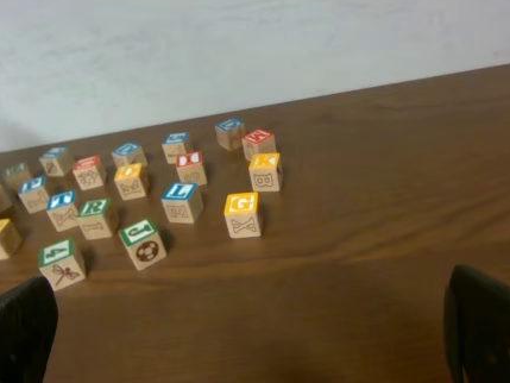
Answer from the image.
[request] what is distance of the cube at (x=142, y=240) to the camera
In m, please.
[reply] 0.341 meters
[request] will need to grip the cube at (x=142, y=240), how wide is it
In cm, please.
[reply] 2.9 centimeters
